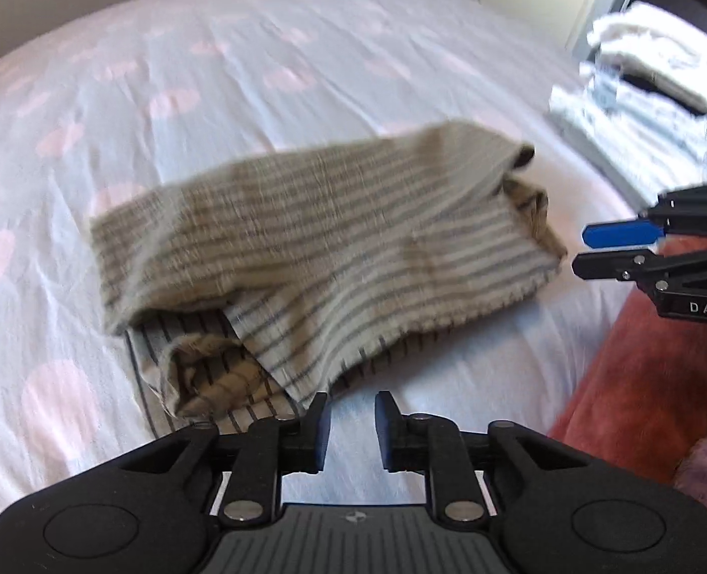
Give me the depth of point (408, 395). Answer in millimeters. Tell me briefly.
The distance from the camera to point (408, 395) is 236 millimeters.
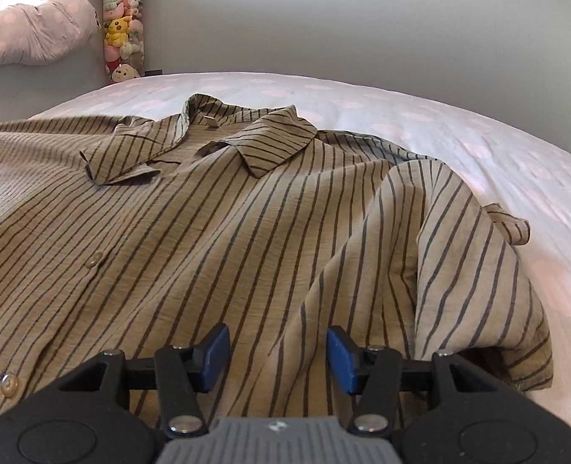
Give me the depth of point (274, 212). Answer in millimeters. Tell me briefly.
The distance from the camera to point (274, 212) is 215 millimeters.
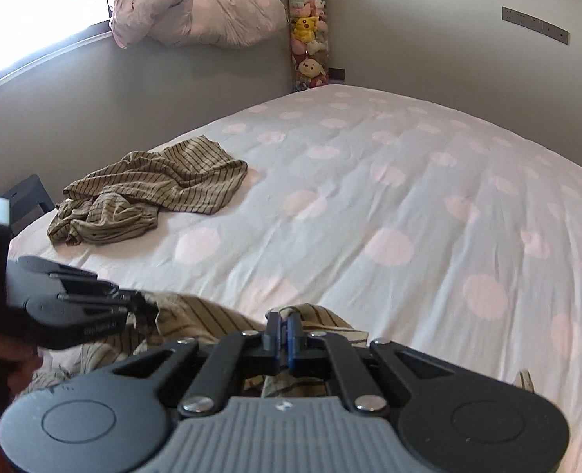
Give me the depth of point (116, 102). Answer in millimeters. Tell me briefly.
The distance from the camera to point (116, 102) is 1161 millimeters.
